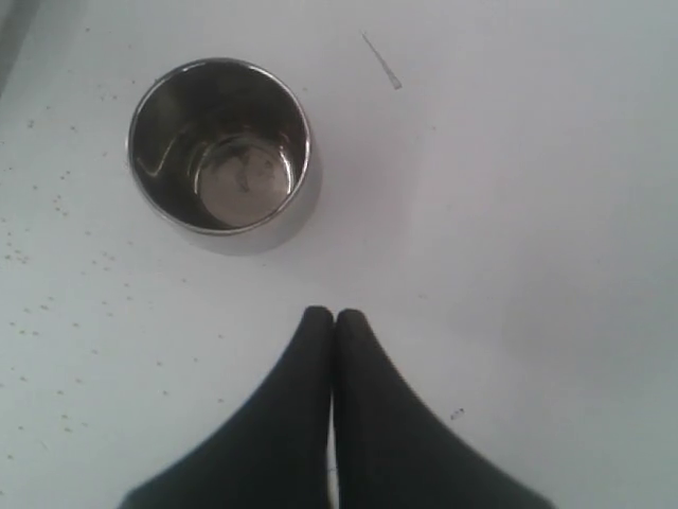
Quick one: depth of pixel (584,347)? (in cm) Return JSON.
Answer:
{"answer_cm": 27.1}
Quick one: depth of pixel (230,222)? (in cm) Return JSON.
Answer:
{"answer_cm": 27.1}
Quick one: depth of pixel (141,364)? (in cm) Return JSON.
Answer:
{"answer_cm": 26.4}
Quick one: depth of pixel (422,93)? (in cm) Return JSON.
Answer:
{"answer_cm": 29.4}
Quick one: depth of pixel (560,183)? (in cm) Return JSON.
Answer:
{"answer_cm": 28.6}
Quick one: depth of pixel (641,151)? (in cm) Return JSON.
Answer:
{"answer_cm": 29.1}
